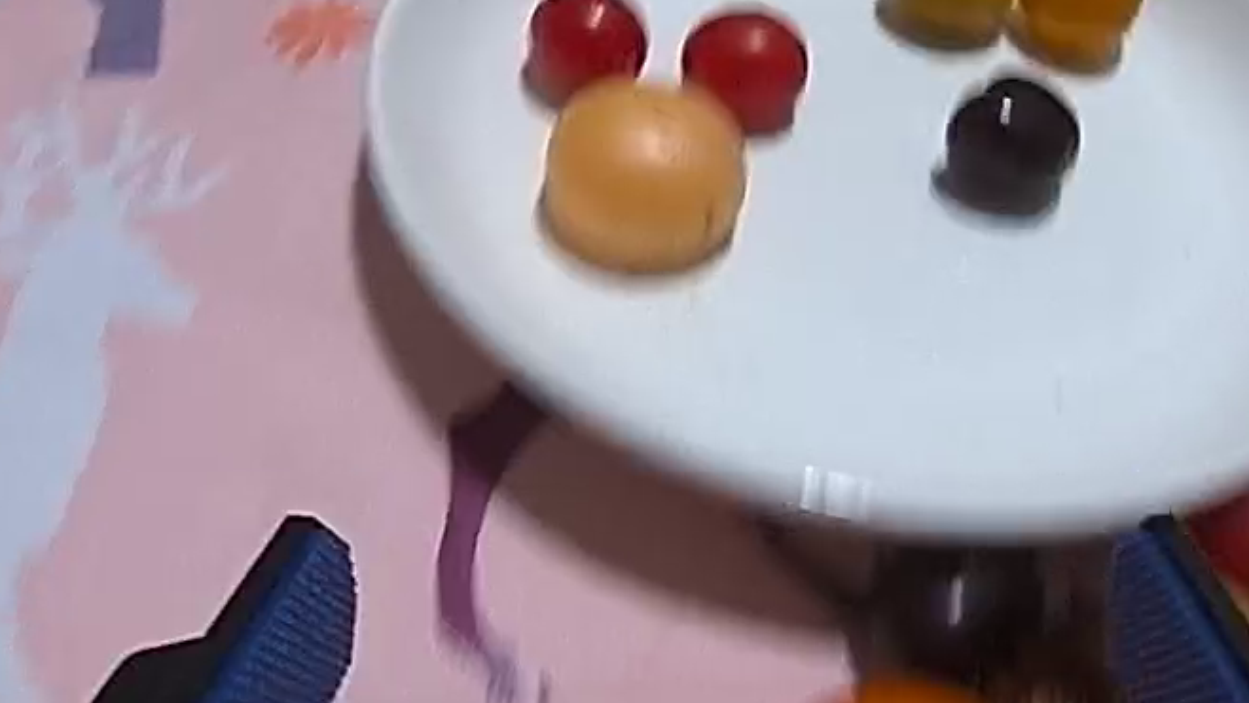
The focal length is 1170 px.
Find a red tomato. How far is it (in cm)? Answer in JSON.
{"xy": [740, 59], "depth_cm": 28.3}
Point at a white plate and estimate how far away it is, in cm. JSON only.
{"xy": [887, 359], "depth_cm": 24.8}
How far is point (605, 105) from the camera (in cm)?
25.1
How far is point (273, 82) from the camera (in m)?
0.31
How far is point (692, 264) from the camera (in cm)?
26.2
